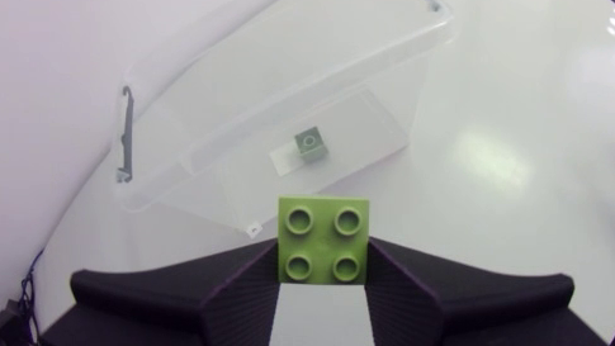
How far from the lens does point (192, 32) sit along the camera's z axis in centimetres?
27.4

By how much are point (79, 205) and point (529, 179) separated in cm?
75.4

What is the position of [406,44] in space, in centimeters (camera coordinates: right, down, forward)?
(6.2, -8.1, 16.1)

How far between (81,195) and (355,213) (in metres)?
0.611

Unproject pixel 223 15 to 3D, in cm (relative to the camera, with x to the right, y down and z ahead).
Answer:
(-15.5, -28.4, 45.1)

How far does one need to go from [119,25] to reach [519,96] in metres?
0.640

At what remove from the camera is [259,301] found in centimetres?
7.6

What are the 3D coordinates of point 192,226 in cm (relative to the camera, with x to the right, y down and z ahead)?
(-15.3, 7.0, 35.5)

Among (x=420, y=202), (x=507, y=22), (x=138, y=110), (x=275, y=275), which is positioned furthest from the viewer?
(x=507, y=22)

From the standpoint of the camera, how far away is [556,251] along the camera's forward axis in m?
0.214

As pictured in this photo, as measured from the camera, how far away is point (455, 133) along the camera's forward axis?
1.019ft

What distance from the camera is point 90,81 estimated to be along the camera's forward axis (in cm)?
38.9

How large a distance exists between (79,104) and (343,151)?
0.479 meters

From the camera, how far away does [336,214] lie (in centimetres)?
10.0

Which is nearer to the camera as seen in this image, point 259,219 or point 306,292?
point 306,292

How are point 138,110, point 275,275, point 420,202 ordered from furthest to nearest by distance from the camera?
point 420,202 → point 138,110 → point 275,275

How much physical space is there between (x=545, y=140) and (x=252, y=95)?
1.258ft

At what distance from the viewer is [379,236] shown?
0.937 ft

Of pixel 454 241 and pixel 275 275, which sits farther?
pixel 454 241

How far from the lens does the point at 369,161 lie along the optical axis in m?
0.320

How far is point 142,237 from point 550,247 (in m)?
0.527

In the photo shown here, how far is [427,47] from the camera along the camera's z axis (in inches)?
6.57

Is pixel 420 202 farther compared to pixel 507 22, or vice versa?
pixel 507 22
